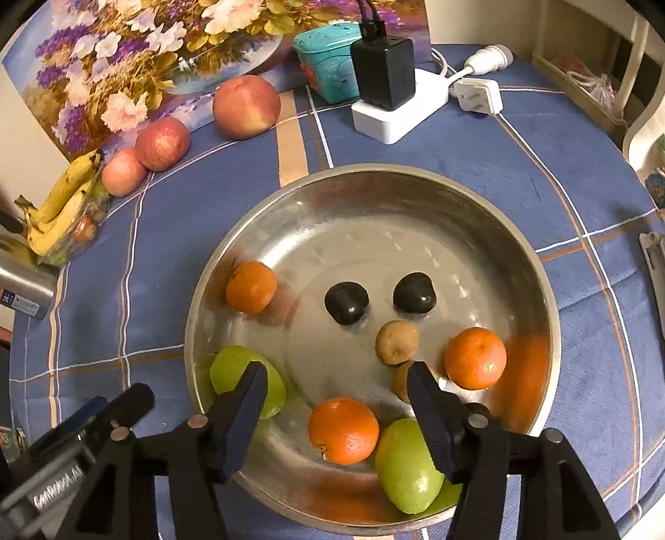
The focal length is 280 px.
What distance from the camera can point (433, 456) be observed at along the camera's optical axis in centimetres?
7.2

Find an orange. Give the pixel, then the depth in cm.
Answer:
[343, 431], 12.1 cm

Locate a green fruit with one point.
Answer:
(407, 467)

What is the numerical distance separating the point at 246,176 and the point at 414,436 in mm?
256

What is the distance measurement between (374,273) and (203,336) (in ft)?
0.411

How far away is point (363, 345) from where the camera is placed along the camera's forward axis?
171 mm

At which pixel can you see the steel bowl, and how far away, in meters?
[536,267], 0.134 meters

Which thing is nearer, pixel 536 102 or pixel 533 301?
pixel 533 301

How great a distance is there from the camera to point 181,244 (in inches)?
9.42

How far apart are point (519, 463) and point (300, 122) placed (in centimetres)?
32.4

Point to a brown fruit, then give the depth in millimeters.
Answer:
[398,342], 146 millimeters

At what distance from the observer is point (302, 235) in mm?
207

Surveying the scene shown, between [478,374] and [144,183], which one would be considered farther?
[144,183]

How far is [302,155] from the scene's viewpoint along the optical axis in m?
0.246

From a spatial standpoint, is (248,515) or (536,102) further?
(536,102)

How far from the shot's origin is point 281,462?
0.140 metres

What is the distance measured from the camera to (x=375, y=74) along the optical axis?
187 mm

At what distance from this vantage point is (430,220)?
0.187 m

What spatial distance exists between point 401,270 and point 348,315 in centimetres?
5.2

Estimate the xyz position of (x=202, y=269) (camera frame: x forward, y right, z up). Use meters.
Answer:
(0.221, -0.112, 0.003)

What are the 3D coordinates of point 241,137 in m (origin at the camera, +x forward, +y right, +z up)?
(0.278, -0.102, 0.152)
